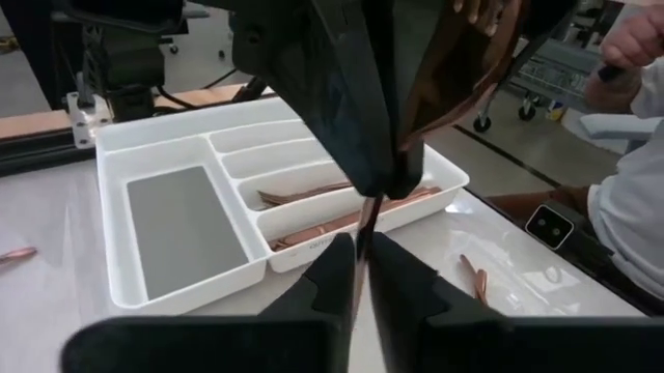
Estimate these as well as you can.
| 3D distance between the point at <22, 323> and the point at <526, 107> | 331.2 cm |
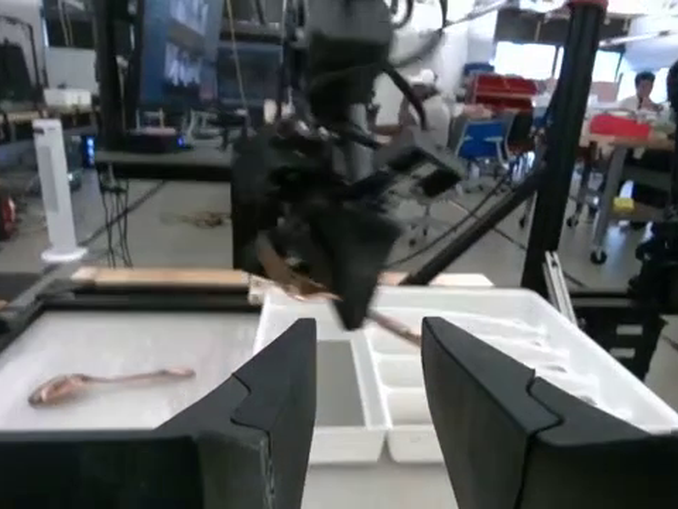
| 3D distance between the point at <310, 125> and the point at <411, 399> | 26.4 cm |
